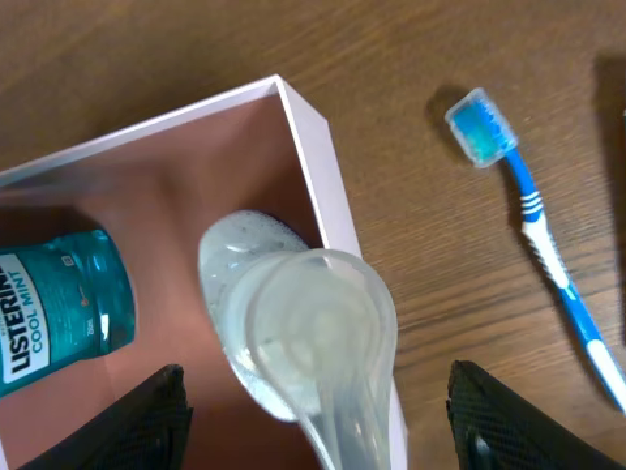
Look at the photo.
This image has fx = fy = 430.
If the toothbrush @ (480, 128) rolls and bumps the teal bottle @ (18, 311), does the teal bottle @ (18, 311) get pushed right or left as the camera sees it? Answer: left
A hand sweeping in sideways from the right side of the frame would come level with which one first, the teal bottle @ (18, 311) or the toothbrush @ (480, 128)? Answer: the toothbrush
